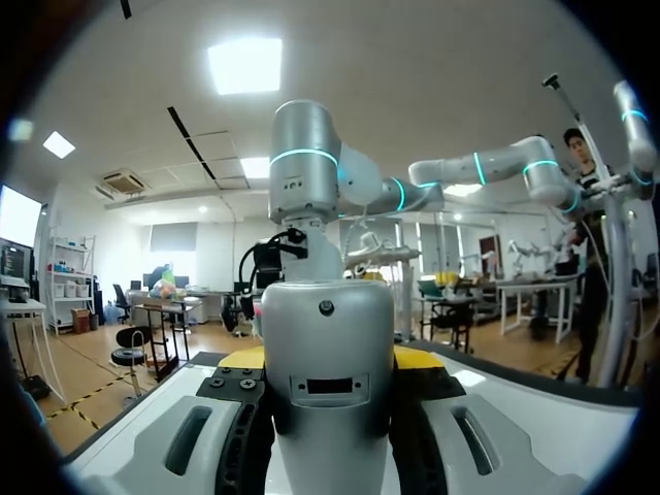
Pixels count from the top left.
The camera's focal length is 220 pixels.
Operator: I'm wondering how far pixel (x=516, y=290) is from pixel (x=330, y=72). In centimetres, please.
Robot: ~343.2cm
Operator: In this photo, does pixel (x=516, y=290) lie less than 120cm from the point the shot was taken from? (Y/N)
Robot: N
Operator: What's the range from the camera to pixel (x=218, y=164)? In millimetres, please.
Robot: ~2649mm
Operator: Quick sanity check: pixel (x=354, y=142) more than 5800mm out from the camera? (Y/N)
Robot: N
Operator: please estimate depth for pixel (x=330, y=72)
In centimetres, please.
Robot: ~137.7cm
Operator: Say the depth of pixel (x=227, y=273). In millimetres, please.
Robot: ~4368mm
